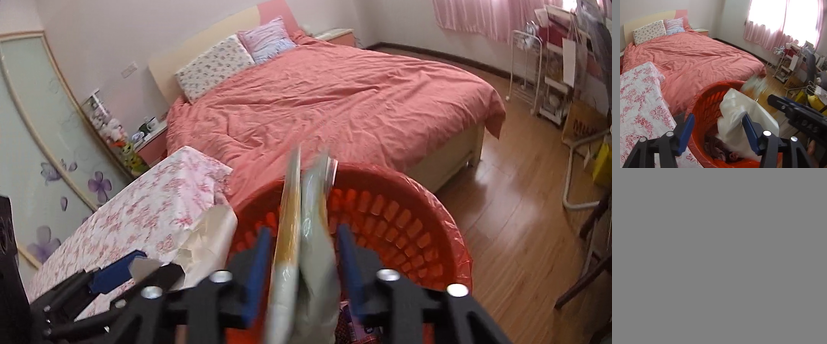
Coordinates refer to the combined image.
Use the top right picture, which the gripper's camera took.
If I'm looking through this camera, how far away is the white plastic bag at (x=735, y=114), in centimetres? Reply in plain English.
The range from the camera to the white plastic bag at (x=735, y=114) is 11.5cm.

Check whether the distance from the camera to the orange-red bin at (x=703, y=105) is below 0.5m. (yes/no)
yes

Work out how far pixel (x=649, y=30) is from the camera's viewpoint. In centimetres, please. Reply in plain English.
The distance between the lens and pixel (x=649, y=30) is 122.9cm.

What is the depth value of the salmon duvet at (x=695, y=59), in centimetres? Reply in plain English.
The estimated depth of the salmon duvet at (x=695, y=59) from the camera is 90.6cm.

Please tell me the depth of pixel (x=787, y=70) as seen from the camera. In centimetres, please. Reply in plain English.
The depth of pixel (x=787, y=70) is 154.8cm.

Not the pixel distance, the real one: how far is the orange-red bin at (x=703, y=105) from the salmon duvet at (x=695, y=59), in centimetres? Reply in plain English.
The distance of the orange-red bin at (x=703, y=105) from the salmon duvet at (x=695, y=59) is about 73.4cm.

